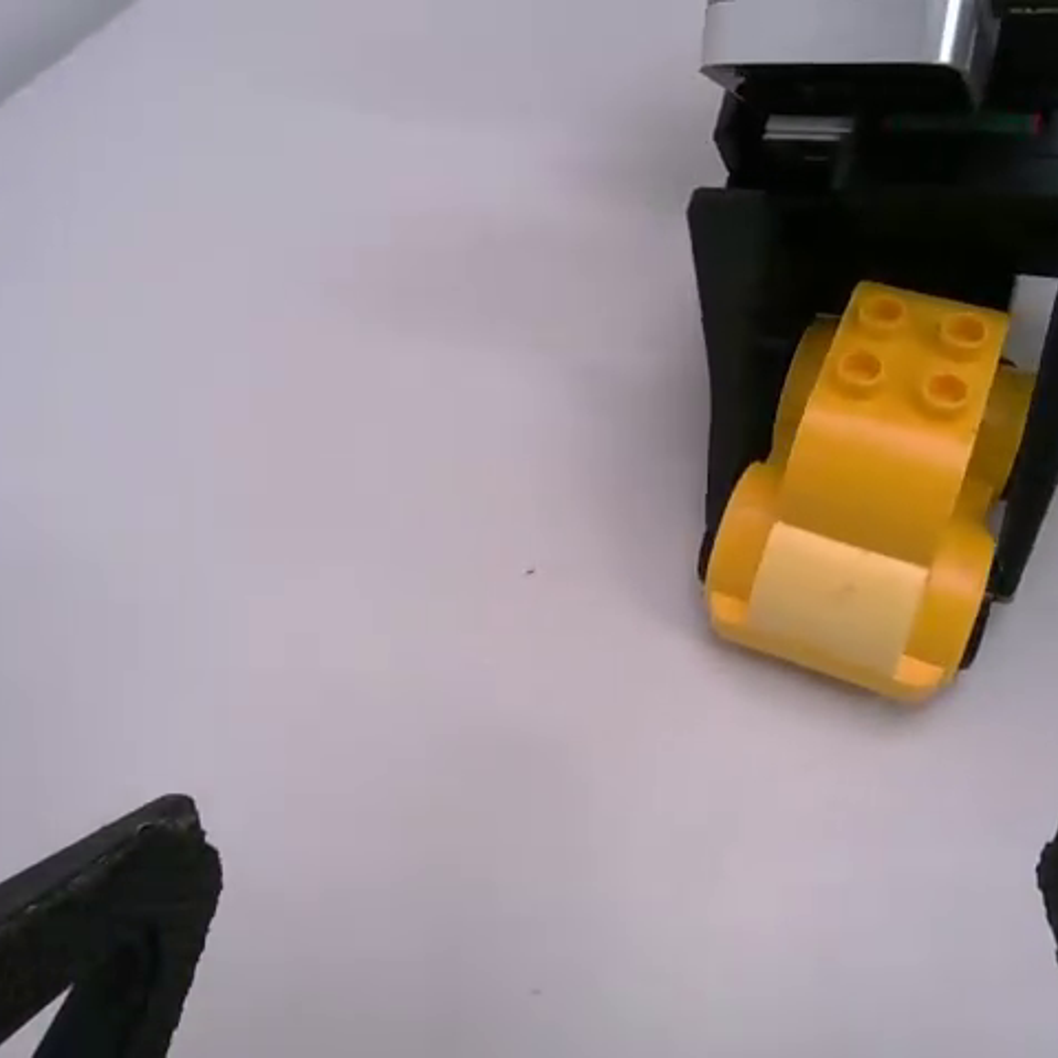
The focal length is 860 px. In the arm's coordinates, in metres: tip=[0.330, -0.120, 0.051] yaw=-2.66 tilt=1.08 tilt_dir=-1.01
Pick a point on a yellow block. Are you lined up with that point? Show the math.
Yellow block: at (854, 549)
Where the gripper would land, going straight down: (692, 974)
Offset right in the picture ≈ 0.039 m
Offset up in the picture ≈ 0.071 m
Picture right, in the arm's axes = (cos(yaw), sin(yaw)) = (cos(-2.66), sin(-2.66)) = (-0.886, -0.463)
Picture up, in the arm's axes = (-sin(yaw), cos(yaw)) = (0.463, -0.886)
Move = offset right × picture right + offset up × picture up = 0.039 × (-0.886, -0.463) + 0.071 × (0.463, -0.886) = (-0.002, -0.081) m
Target = tip + move = (0.330, -0.120) + (-0.002, -0.081) = (0.328, -0.201) m
Distance to move = √((-0.002)² + (-0.081)²) = 0.081 m
Lined up (within 0.02 m)? 0.081 ≥ 0.02, so no
